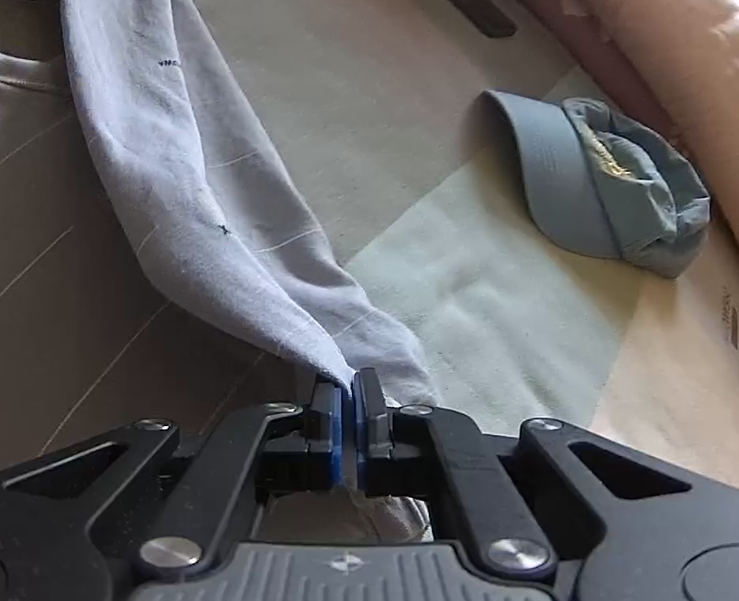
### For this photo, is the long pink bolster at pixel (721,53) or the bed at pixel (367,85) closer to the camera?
The bed is nearer the lens.

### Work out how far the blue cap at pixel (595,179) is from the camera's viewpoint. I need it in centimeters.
About 42.9 centimeters.

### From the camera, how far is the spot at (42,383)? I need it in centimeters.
The depth is 17.9 centimeters.

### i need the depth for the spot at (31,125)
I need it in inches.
It's roughly 8.3 inches from the lens.

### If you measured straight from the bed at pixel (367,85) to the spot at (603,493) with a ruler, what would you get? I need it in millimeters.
They're about 348 millimeters apart.

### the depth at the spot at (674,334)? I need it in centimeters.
About 46.0 centimeters.

